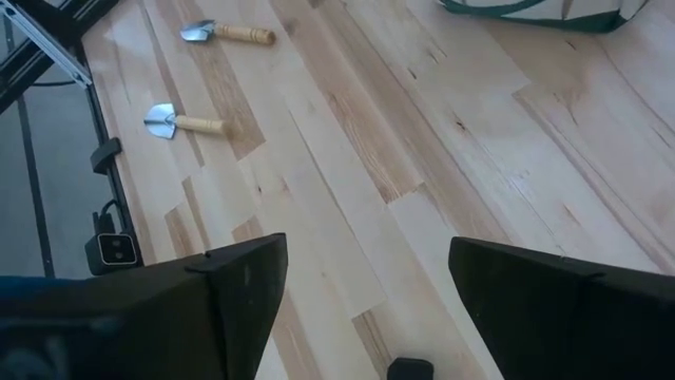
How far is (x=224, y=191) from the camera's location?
424mm

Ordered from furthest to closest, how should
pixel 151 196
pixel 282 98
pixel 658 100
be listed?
pixel 151 196
pixel 282 98
pixel 658 100

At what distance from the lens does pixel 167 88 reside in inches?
19.63

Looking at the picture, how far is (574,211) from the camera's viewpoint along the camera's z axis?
284 millimetres

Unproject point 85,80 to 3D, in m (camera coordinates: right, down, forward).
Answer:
(-0.425, -0.186, 0.570)

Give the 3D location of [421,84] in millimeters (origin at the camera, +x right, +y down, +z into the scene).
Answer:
(86, -111, 355)

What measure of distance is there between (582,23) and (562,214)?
0.170m

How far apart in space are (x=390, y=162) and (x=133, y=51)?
1.550ft

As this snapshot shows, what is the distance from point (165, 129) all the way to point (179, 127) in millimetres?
31

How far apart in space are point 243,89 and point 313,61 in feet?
0.336

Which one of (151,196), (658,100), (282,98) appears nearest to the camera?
(658,100)

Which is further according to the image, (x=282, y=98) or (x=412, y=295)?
(x=282, y=98)

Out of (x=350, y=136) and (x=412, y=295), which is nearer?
(x=412, y=295)

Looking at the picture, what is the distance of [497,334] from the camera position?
8.7 centimetres

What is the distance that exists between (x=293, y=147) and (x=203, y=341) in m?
0.347

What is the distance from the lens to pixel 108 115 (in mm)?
538

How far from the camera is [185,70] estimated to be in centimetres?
49.2

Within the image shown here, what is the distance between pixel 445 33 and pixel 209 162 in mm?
318

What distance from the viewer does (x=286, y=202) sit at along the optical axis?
388mm

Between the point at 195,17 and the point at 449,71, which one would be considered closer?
the point at 449,71

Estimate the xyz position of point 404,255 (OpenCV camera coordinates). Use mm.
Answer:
(63, 62, 329)

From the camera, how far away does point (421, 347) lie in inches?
12.11

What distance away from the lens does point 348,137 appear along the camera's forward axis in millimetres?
374
